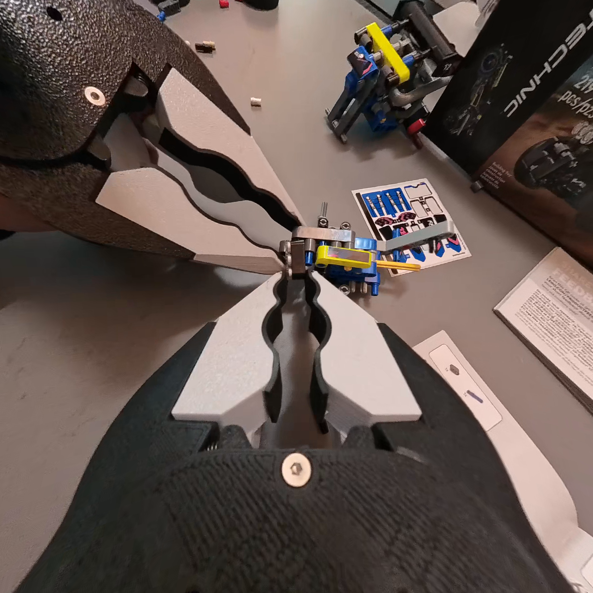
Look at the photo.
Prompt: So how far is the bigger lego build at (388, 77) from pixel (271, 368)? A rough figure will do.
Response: About 0.23 metres apart.

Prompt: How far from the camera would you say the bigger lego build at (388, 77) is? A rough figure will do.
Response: The depth is 0.18 metres.

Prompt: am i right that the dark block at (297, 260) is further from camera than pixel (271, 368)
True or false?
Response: true

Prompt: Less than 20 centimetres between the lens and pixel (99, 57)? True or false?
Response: true

